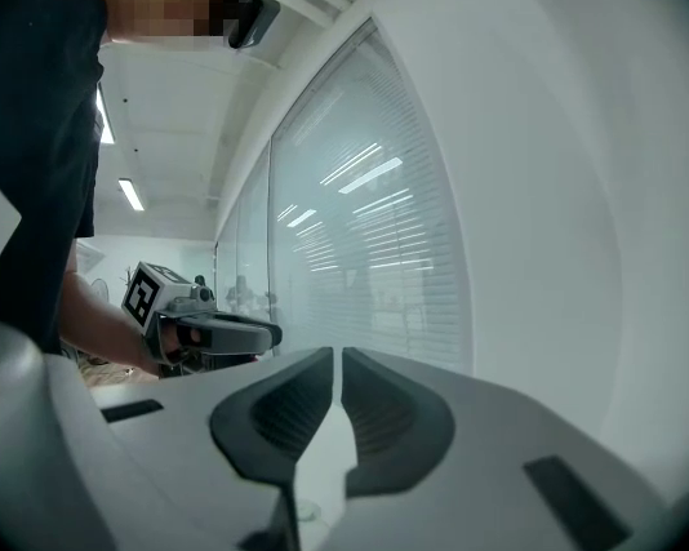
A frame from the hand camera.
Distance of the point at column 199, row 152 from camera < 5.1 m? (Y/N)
Y
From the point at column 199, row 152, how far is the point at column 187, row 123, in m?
0.60
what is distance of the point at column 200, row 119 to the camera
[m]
1.79
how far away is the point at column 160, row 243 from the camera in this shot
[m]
3.41
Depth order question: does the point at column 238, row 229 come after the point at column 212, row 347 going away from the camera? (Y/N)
Y
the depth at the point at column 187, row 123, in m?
1.76
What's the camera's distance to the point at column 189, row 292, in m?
0.21
